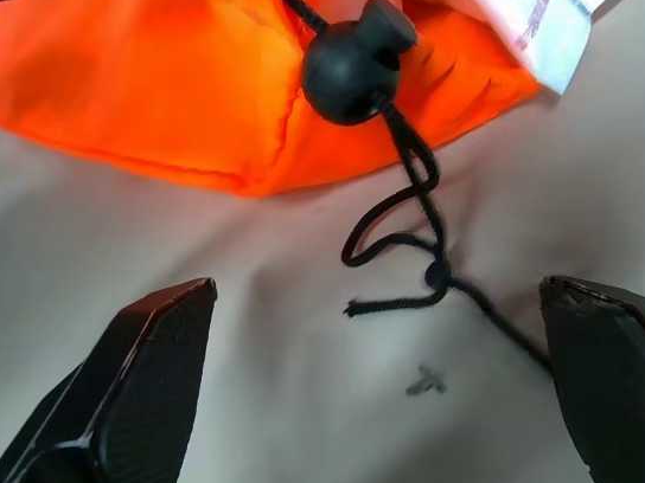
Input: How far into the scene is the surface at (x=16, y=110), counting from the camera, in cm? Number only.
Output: 15.1
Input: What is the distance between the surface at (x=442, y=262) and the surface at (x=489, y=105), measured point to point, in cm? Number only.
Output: 4.7
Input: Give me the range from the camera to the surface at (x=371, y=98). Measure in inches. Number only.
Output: 3.6
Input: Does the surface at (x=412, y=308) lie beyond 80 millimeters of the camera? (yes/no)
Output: yes
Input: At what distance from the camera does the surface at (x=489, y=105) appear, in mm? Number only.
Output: 125
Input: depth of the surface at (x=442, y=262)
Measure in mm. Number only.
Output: 111
